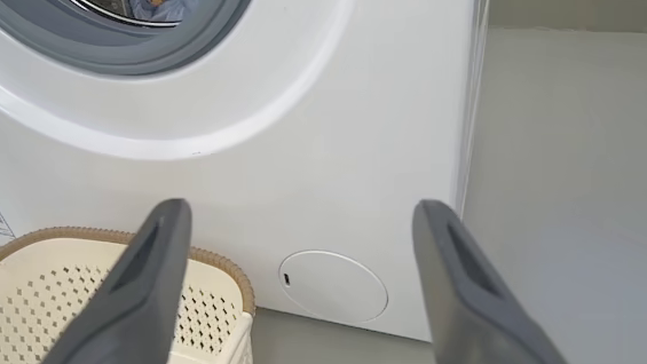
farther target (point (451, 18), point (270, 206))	Point (270, 206)
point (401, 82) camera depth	367 millimeters
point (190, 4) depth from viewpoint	522 millimeters
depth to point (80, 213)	568 millimeters
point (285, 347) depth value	580 millimeters
